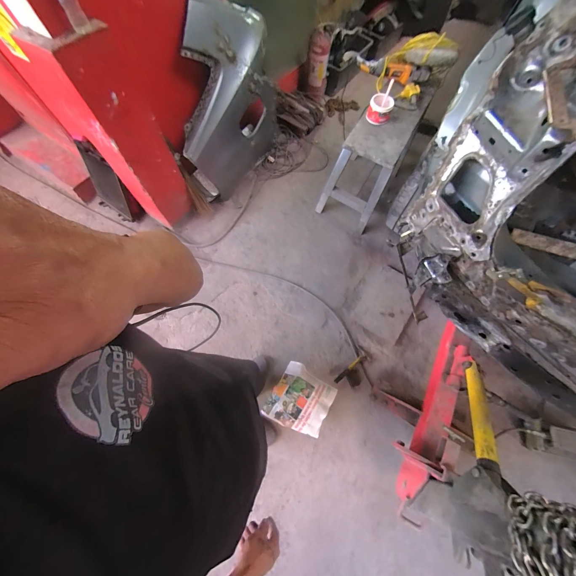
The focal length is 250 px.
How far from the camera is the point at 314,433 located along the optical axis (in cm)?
105.3

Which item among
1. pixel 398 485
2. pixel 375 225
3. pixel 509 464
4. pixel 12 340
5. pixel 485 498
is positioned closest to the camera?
pixel 12 340

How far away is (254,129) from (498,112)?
1.388 metres

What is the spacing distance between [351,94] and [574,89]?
2218 mm

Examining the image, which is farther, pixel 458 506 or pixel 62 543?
pixel 458 506

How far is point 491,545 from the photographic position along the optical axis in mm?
620

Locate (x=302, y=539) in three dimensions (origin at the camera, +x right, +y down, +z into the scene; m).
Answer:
(0.062, 1.078, 1.053)

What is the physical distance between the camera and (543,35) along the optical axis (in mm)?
514

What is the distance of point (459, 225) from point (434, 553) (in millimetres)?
1340

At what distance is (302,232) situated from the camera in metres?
1.636

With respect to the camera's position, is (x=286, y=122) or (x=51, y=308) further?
(x=286, y=122)

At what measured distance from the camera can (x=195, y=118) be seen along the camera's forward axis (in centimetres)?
131.3

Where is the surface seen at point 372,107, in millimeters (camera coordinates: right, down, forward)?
(390, -830, 1130)

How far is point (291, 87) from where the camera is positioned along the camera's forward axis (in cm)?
205.3

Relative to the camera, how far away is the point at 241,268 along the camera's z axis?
1565 mm

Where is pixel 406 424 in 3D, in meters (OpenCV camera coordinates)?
(0.548, 0.629, 1.135)

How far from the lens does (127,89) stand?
3.387 feet

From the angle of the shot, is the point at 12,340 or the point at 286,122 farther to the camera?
the point at 286,122

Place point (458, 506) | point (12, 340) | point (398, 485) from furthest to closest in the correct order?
point (398, 485)
point (458, 506)
point (12, 340)

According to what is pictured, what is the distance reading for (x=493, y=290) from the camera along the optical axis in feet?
2.265

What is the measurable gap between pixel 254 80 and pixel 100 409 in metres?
1.795

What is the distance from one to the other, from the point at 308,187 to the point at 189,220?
84.6 centimetres

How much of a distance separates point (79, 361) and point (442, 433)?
1206 mm
